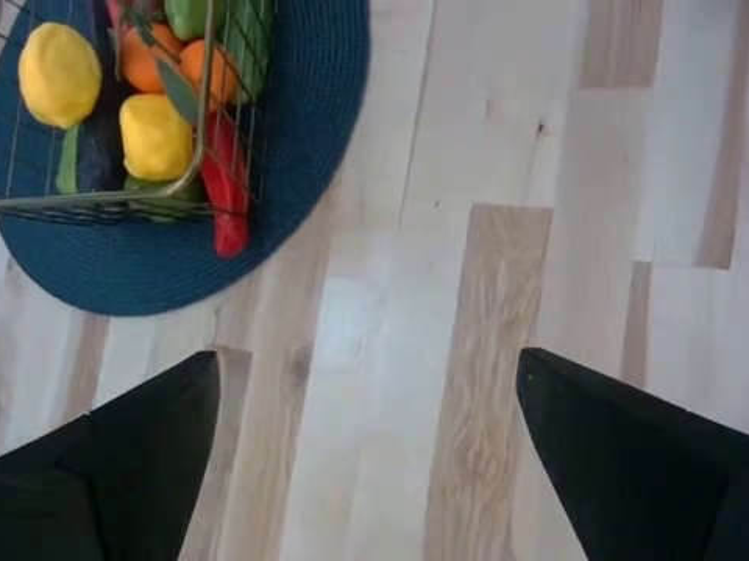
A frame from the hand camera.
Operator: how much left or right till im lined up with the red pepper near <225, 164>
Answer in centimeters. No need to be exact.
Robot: 7 cm to the left
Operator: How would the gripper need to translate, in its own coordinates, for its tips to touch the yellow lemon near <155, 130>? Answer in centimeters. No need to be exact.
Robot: 12 cm to the left, 4 cm up and 24 cm forward
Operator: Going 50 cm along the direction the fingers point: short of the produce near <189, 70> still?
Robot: No
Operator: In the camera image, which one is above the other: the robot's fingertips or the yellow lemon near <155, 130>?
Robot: The yellow lemon near <155, 130>
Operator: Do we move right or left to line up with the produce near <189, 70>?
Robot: Left
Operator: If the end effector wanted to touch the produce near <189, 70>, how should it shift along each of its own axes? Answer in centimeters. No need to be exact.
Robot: 9 cm to the left, 7 cm up and 24 cm forward
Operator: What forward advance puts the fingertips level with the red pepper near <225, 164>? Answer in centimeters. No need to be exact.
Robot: Roughly 24 cm
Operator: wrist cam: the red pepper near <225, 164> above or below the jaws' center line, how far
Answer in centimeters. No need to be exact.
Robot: 2 cm up
